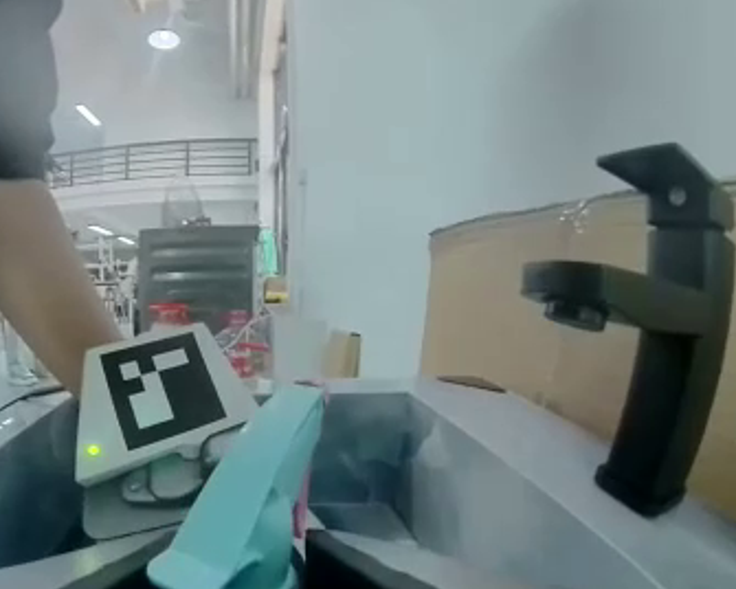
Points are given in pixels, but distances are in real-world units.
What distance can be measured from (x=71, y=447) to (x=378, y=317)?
0.763m

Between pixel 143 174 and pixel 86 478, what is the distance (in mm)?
6301

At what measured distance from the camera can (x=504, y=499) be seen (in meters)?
0.205

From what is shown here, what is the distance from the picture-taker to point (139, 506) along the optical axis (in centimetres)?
11.1

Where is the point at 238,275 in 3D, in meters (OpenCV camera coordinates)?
(-0.530, -0.092, 1.327)

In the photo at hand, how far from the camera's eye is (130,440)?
0.365ft

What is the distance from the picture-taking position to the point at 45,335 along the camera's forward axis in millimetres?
174

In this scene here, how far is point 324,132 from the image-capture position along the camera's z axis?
4.879ft

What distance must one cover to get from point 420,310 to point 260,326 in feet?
2.370

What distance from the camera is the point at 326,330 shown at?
1.231m

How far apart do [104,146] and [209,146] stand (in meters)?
1.864

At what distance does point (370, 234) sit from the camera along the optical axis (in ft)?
3.230

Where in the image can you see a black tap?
(651,319)

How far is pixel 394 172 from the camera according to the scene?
2.737 feet

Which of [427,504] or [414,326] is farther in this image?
[414,326]

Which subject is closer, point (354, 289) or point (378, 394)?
point (378, 394)

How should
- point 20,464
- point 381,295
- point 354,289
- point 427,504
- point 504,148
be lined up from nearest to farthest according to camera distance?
point 20,464 < point 427,504 < point 504,148 < point 381,295 < point 354,289

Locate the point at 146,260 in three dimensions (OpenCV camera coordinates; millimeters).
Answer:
(-887, -179, 1171)
